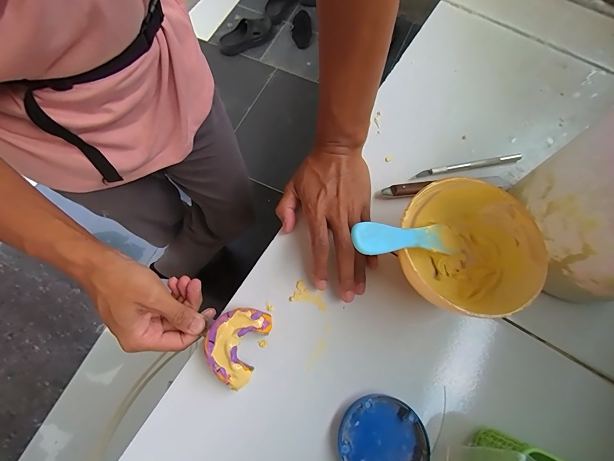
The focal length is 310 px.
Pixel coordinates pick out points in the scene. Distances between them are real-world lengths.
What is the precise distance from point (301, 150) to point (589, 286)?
127.1 cm

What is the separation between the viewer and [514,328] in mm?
322

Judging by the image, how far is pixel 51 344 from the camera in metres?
1.056

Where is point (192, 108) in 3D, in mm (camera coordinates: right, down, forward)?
(-178, -189, 485)

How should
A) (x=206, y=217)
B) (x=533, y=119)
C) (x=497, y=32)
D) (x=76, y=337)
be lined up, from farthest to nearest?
(x=76, y=337) > (x=206, y=217) > (x=497, y=32) > (x=533, y=119)

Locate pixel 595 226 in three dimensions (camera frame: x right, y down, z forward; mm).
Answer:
(217, -3, 235)

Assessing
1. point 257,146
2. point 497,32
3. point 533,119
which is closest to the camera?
point 533,119

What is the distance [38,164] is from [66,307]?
917 millimetres

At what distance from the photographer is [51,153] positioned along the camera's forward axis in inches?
15.91

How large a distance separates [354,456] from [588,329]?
26.6 cm

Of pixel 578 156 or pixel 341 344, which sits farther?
pixel 341 344

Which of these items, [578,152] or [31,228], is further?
[31,228]

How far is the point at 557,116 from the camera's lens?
16.00 inches

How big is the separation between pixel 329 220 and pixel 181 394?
21.7 cm

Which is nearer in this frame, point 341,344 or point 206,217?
point 341,344

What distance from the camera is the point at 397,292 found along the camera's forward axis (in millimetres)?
328

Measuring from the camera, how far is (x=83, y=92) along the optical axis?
1.162ft

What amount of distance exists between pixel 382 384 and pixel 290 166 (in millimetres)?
1281

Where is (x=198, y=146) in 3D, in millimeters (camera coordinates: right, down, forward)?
(-193, -148, 554)

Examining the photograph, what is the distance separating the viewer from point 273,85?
1.501 meters

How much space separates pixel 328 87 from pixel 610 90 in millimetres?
417

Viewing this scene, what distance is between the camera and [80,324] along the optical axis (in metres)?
1.078

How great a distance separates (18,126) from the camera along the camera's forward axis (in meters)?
0.365
